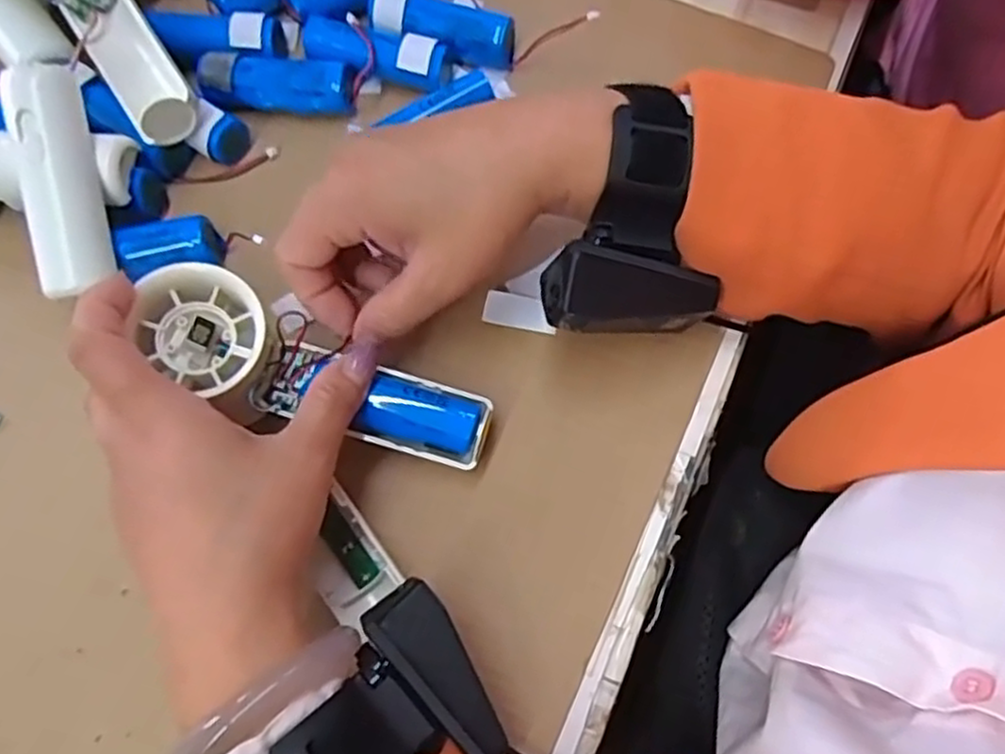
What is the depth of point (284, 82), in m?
0.348
